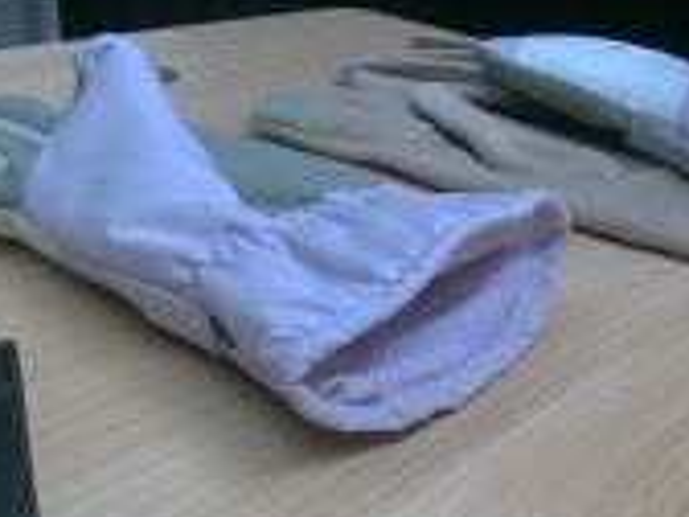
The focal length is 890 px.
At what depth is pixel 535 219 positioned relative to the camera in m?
0.243

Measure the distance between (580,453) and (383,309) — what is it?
0.199 ft

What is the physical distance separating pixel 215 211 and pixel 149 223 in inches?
0.76

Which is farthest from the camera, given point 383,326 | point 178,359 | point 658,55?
point 658,55

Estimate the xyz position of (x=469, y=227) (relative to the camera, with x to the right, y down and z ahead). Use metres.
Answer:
(0.032, -0.007, 0.227)

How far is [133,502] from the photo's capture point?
19.1 cm

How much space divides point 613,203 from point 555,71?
0.082 m

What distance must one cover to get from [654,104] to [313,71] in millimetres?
226

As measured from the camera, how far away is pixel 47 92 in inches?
18.21

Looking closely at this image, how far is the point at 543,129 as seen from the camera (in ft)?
1.336

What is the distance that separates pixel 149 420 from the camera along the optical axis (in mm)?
218

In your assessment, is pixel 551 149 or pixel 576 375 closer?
pixel 576 375

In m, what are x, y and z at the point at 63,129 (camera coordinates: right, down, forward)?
(-0.088, -0.040, 0.289)

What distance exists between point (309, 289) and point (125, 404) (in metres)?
0.055

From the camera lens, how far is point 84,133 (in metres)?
0.283

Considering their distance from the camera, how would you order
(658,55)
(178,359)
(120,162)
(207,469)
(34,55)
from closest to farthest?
(207,469) < (178,359) < (120,162) < (658,55) < (34,55)

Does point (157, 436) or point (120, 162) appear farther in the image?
point (120, 162)

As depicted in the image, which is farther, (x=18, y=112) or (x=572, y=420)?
(x=18, y=112)

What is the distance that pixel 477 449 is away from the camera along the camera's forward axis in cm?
21.3

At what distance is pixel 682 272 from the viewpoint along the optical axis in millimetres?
310

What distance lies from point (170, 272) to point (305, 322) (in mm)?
49

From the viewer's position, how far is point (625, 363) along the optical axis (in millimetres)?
253

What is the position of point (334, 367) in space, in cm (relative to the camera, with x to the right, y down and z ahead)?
(-0.2, 2.6, 21.2)
